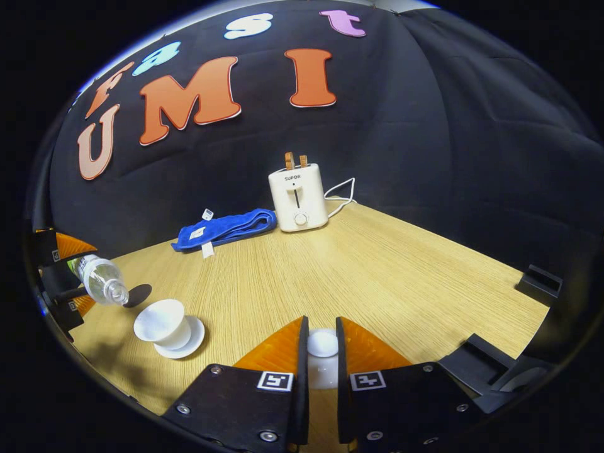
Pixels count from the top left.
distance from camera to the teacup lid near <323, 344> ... 107 millimeters
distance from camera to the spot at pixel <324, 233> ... 493 millimeters
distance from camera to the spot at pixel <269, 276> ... 340 millimeters
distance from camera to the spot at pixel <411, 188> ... 732 millimeters
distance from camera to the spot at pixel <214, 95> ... 519 millimeters
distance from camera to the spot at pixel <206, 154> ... 630 millimeters
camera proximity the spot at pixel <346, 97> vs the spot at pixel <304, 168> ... the spot at pixel <304, 168>
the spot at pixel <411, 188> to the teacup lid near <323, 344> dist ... 809 millimeters
